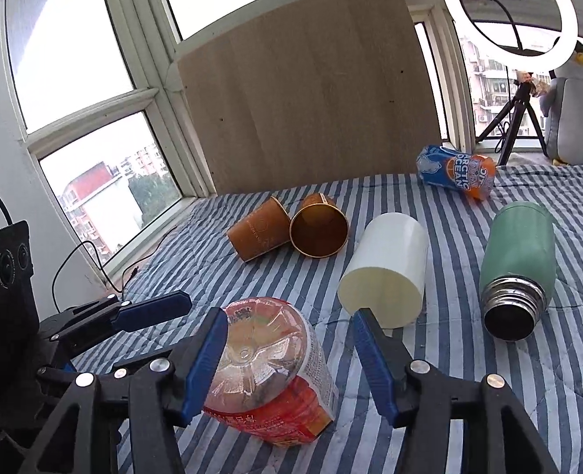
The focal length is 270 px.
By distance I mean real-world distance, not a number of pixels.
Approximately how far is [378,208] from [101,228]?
63.2 centimetres

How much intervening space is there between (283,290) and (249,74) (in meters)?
0.469

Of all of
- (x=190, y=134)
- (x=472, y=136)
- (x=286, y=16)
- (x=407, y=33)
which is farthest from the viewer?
(x=190, y=134)

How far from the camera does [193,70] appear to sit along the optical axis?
1.800 ft

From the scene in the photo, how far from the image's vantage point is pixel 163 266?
0.470 meters

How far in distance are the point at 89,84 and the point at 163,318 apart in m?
0.729

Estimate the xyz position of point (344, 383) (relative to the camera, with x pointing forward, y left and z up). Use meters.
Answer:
(0.194, -0.044, -0.118)

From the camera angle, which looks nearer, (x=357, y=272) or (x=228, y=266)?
(x=357, y=272)

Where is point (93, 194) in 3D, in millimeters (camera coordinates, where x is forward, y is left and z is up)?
(538, 495, 109)

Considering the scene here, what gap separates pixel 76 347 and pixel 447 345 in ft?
0.935

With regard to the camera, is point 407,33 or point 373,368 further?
point 407,33

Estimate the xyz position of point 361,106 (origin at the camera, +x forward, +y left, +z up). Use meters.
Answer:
(0.464, -0.135, 0.251)

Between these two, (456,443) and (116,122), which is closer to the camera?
(456,443)

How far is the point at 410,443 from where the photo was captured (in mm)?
44

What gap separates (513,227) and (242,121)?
56.2 cm

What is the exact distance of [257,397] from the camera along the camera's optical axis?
112mm

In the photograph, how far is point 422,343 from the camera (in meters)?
0.198

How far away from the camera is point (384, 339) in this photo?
8.9 centimetres

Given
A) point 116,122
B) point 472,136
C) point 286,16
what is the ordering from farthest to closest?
point 116,122
point 472,136
point 286,16

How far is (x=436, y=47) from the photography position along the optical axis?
1.283 ft

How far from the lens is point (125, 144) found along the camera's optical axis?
2.013ft

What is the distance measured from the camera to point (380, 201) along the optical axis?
0.416 metres

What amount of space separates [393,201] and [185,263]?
14.47 inches
